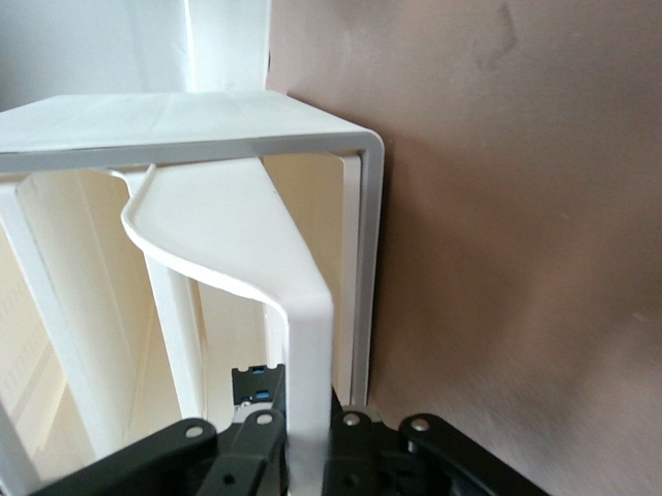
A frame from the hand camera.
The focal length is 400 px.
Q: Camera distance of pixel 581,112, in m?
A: Pixel 581,112 sits 0.138 metres from the camera.
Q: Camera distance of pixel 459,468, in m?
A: Pixel 459,468 sits 0.097 metres from the camera.
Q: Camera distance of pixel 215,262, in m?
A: Pixel 215,262 sits 0.124 metres from the camera.
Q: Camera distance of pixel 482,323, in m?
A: Pixel 482,323 sits 0.201 metres from the camera.
